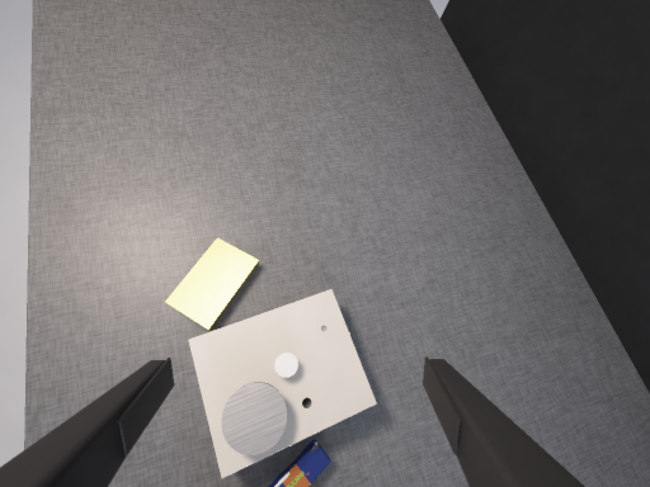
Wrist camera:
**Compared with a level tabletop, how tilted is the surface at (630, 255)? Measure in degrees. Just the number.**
90

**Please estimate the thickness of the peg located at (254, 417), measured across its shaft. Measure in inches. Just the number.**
2

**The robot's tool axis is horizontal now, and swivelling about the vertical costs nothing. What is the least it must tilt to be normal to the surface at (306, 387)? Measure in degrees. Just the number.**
90

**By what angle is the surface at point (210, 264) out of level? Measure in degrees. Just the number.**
13

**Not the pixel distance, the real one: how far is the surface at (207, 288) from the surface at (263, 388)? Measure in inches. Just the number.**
5

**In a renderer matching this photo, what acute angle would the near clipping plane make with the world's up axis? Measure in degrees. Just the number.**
67

